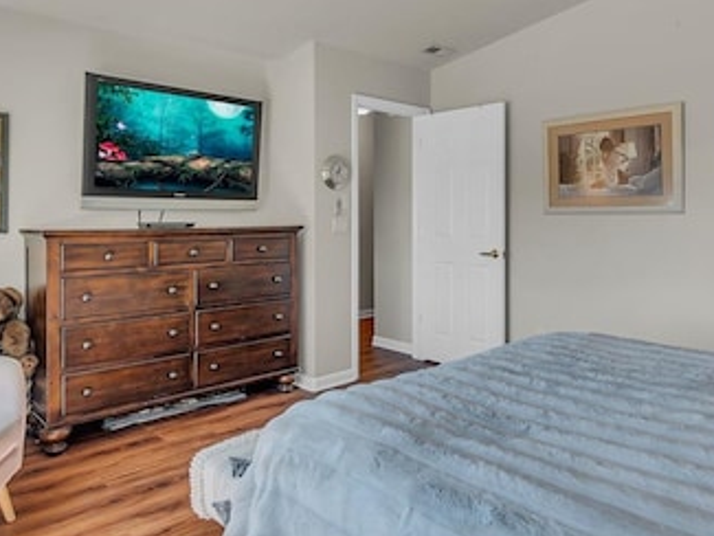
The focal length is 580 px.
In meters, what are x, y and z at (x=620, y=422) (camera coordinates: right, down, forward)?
(0.66, 0.38, 1.53)

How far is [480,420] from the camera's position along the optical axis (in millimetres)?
1526

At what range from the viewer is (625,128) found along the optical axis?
12.4 ft

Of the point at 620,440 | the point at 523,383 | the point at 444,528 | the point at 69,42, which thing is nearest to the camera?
the point at 444,528

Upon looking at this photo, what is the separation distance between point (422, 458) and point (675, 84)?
3.29 m

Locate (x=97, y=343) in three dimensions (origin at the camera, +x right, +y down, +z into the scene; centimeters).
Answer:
(-140, 40, 309)

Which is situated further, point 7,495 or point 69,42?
point 69,42

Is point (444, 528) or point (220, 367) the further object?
point (220, 367)

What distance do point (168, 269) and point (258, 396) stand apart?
3.60 feet

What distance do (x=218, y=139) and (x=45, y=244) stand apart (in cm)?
147

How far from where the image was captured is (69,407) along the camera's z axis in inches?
118

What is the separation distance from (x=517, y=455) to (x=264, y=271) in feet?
8.91

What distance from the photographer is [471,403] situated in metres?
1.64

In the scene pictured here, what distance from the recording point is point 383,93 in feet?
14.5

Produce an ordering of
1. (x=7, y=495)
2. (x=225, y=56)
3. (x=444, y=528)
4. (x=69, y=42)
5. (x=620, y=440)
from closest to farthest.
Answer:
(x=444, y=528), (x=620, y=440), (x=7, y=495), (x=69, y=42), (x=225, y=56)

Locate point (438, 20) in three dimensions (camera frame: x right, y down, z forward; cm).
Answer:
(55, -170, 385)

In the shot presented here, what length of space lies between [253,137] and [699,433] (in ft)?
11.2

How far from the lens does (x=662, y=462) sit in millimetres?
1296

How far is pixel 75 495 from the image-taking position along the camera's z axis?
2558 mm

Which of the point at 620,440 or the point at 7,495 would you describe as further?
the point at 7,495

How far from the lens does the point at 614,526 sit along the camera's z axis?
1.05 m

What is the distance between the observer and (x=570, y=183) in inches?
159

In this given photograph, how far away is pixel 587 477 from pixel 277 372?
2.90 metres
